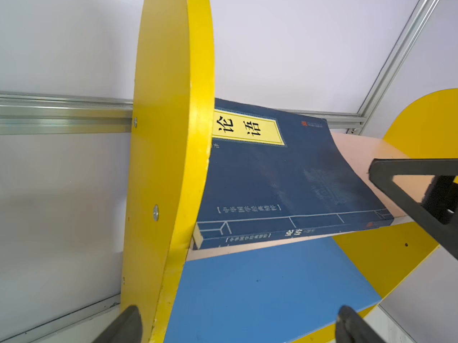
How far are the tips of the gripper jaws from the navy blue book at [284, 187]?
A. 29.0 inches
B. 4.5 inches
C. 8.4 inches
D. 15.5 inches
B. 4.5 inches
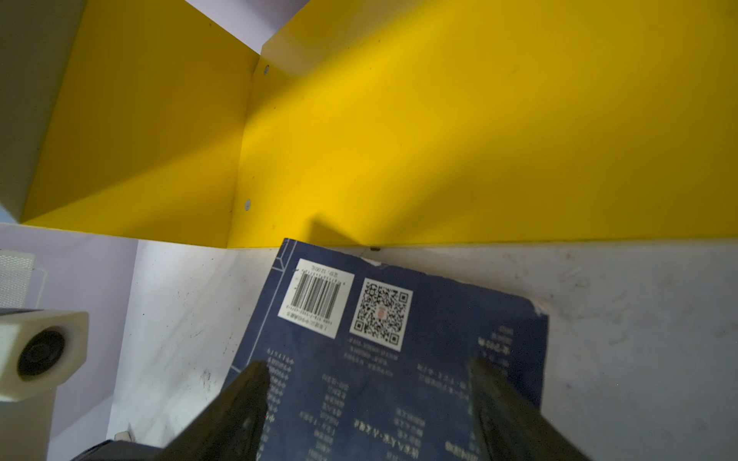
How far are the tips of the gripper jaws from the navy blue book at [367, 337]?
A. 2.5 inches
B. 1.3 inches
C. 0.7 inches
C. 0.7 inches
